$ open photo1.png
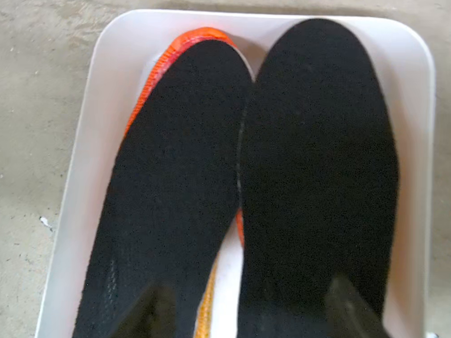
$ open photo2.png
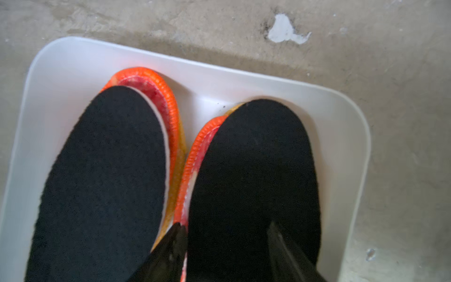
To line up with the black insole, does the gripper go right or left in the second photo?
Left.
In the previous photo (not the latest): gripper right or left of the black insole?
Left.
